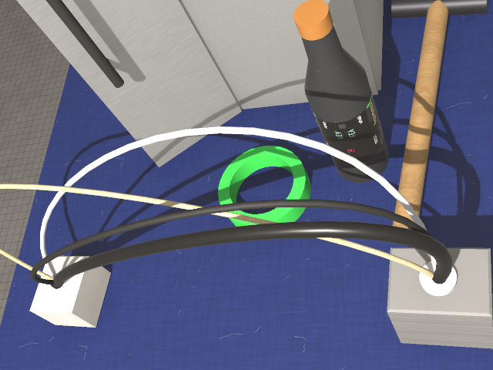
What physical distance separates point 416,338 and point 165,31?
1.296ft

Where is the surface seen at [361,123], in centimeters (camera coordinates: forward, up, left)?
(61.0, 5.9, -11.1)

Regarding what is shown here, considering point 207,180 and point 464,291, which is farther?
point 207,180

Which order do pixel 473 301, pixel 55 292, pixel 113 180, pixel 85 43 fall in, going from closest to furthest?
pixel 473 301
pixel 85 43
pixel 55 292
pixel 113 180

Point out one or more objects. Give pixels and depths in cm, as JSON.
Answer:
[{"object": "bottle", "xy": [340, 95], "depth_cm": 57.4}]

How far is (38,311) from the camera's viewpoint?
0.691m

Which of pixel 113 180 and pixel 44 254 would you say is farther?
pixel 113 180

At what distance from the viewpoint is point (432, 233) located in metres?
0.637

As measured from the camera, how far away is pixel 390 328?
0.603 m

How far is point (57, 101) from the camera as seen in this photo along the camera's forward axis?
209.1 centimetres

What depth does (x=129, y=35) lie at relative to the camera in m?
0.647

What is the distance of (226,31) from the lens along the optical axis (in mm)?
684

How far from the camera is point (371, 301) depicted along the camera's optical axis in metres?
0.623

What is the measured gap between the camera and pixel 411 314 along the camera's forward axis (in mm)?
517

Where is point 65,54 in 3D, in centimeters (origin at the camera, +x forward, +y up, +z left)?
(62.7, 13.0, 18.0)

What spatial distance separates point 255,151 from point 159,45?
0.163 m

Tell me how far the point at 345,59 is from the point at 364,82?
34 millimetres

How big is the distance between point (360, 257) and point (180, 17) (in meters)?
0.312
